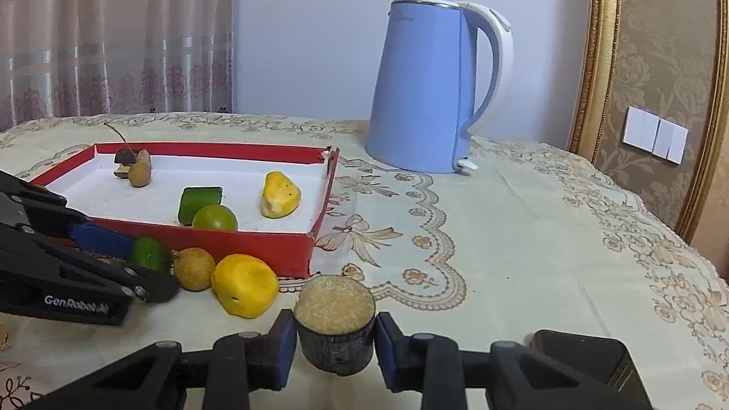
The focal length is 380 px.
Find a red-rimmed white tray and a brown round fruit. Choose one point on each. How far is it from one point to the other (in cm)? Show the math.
Red-rimmed white tray: at (296, 255), depth ≈ 25.0 cm
Brown round fruit: at (193, 268), depth ≈ 23.0 cm
Difference in the image plane ≈ 6.6 cm
Depth difference = 25.0 - 23.0 = 2.0 cm
Total distance = √(difference in the image plane² + depth difference²) = √(6.6² + 2.0²) = 6.9 cm
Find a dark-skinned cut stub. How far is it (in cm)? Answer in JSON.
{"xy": [334, 324], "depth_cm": 12.9}
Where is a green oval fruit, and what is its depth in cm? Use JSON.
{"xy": [150, 255], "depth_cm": 22.9}
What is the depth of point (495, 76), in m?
0.398
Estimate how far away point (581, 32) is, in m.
0.706
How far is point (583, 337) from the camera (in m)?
0.204
